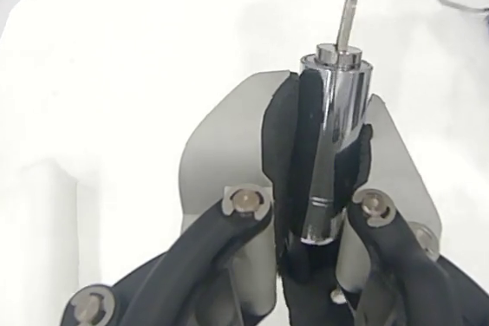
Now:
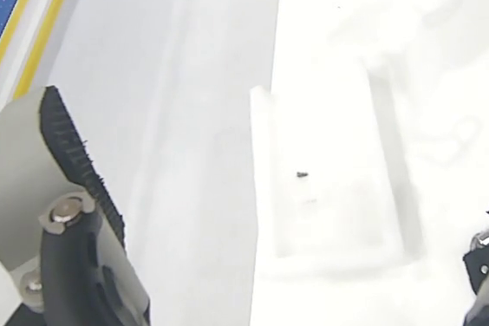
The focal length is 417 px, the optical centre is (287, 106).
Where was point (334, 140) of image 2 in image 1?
[3, 281]
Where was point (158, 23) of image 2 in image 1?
out of view
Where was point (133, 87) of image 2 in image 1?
out of view
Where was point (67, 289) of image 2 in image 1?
on the gripper
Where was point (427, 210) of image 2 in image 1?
out of view
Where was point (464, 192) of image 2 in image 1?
out of view
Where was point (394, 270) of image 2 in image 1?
out of view
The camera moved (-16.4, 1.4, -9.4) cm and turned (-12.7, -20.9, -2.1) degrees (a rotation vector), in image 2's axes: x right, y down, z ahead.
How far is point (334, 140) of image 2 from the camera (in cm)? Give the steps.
Match in image 1: (3, 281)
Lens distortion: too large to triangulate
Estimated depth ≈ 53.1 cm
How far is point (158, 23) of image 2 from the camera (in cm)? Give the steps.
Match in image 1: out of view, so can't triangulate
Estimated depth ≈ 178.5 cm
